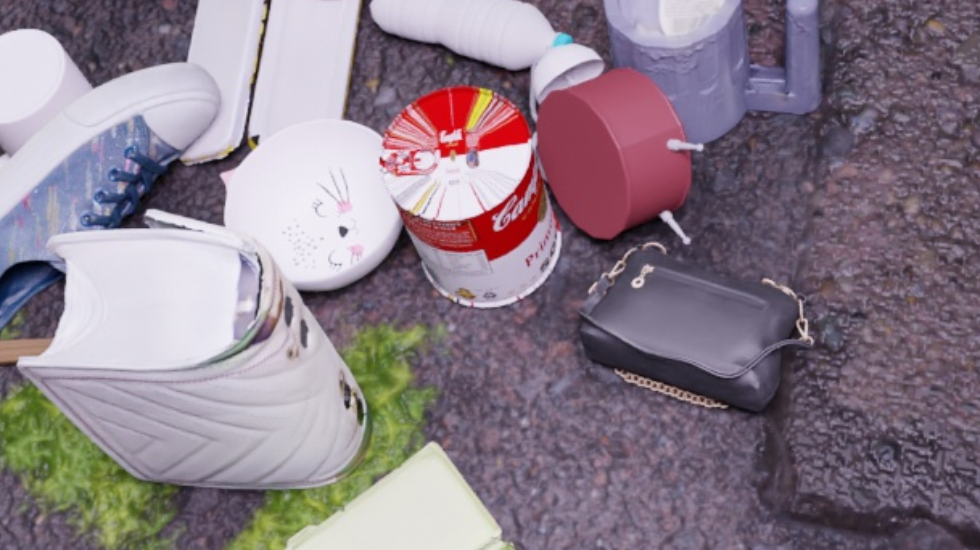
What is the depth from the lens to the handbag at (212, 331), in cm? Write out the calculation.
Edges: (20, 371), (351, 371)
Real span across the view: about 18.3 cm
Span in the image = 351 - 20 = 331 px
Focal length: about 1480 px
Depth = focal length * real span / span in the image = 1480 * 18.3 / 331 = 81.8 cm
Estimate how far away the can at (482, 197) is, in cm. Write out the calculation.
Edges: (428, 93), (520, 299)
Real span across the view: about 13.3 cm
Span in the image = sqrt((520 - 428)^2 + (299 - 93)^2) = 226 px
Depth = focal length * real span / span in the image = 1480 * 13.3 / 226 = 87.1 cm
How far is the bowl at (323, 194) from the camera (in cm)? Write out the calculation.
Edges: (223, 215), (401, 216)
Real span across the view: about 11.1 cm
Span in the image = sqrt((401 - 223)^2 + (216 - 215)^2) = 178 px
Depth = focal length * real span / span in the image = 1480 * 11.1 / 178 = 92.3 cm
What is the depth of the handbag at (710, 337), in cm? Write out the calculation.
Edges: (601, 277), (810, 346)
Real span across the view: about 12.4 cm
Span in the image = sqrt((810 - 601)^2 + (346 - 277)^2) = 220 px
Depth = focal length * real span / span in the image = 1480 * 12.4 / 220 = 83.4 cm
